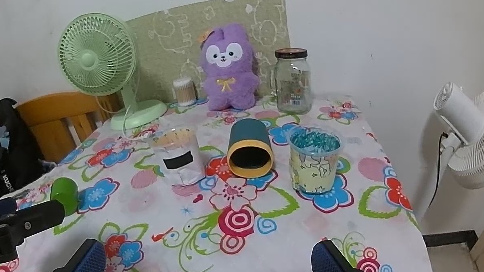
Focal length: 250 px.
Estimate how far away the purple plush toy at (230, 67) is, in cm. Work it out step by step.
Physical size ≈ 11.7 cm
Edge pixels: (205, 73), (252, 63)
Size in the image = √((252 − 205)² + (73 − 63)²) = 48 px
Distance = focal length × physical size ÷ size in the image = 250 × 11.7 ÷ 48 = 60.9 cm
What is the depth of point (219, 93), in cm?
58.6
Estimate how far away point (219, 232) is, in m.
0.294
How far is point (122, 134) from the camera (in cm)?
62.1
